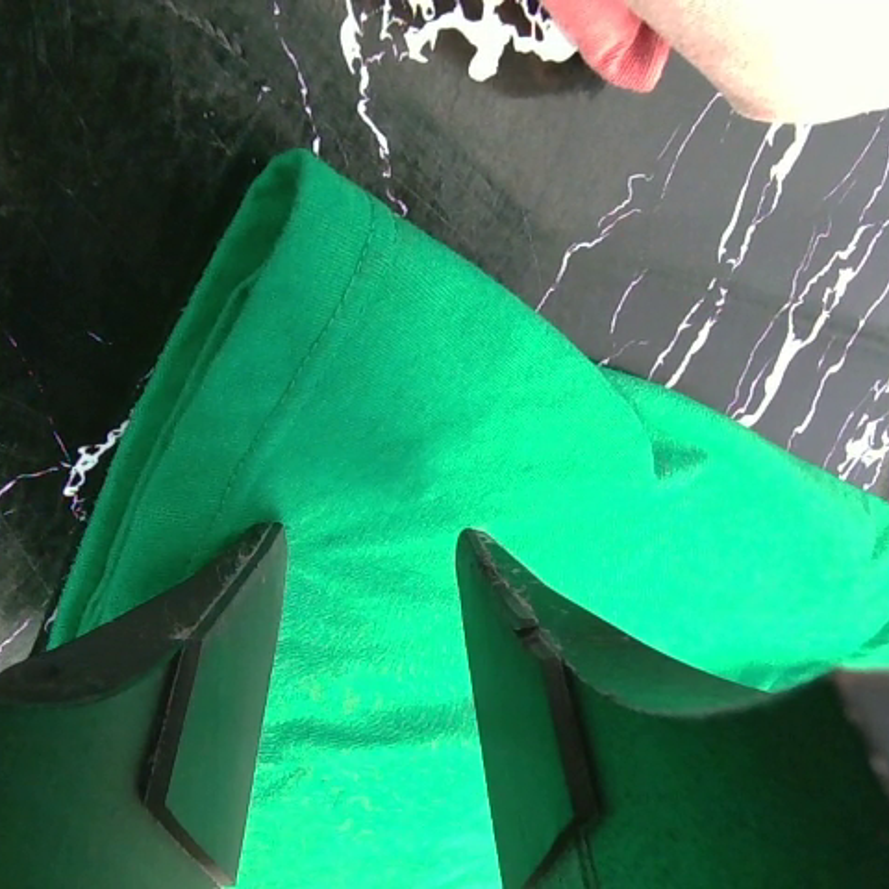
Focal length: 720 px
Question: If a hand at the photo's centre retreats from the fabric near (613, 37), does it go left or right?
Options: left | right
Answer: left

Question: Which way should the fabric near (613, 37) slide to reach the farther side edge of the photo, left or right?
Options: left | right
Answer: left

